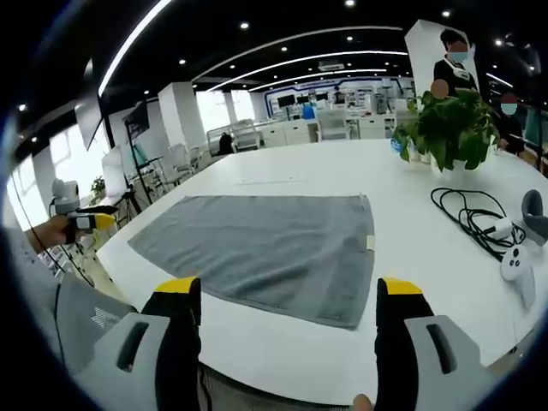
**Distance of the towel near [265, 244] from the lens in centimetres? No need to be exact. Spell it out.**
thirty-six centimetres

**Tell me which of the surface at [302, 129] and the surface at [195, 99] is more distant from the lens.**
the surface at [195, 99]

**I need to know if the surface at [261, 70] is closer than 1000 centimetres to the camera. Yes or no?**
yes

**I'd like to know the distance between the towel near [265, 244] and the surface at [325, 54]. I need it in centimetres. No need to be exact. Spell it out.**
five hundred sixty-one centimetres

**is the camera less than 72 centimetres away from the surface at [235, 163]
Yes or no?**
no

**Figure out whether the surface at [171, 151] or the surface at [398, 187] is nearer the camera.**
the surface at [398, 187]

